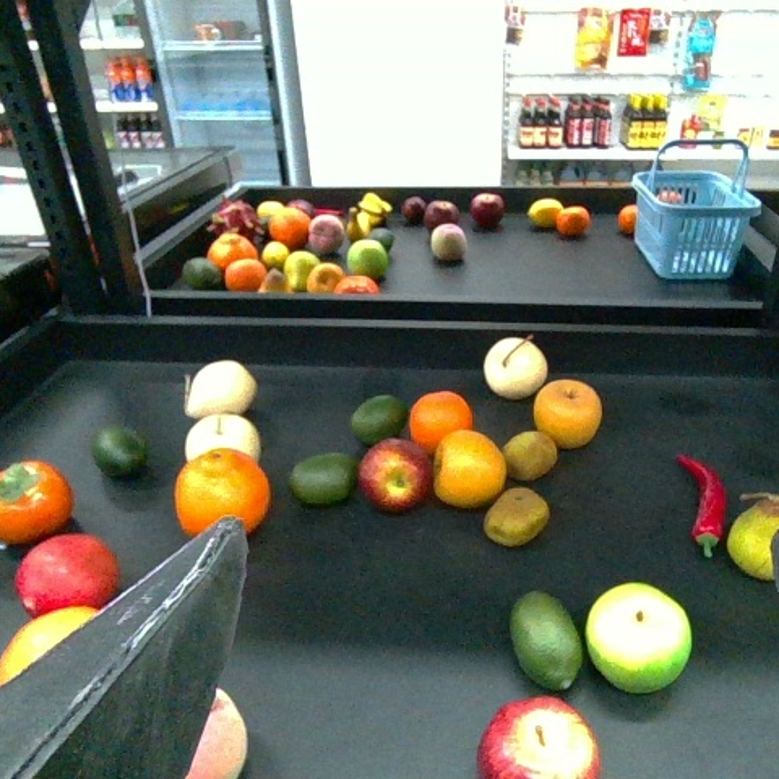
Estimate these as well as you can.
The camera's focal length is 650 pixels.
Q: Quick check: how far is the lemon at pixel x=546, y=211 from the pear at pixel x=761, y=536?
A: Looks like 1276 millimeters.
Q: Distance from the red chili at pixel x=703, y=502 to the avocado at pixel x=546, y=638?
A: Straight line: 275 millimeters.
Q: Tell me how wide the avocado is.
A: The avocado: about 54 millimeters.
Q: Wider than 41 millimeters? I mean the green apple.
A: yes
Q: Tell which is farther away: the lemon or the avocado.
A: The farther one is the lemon.
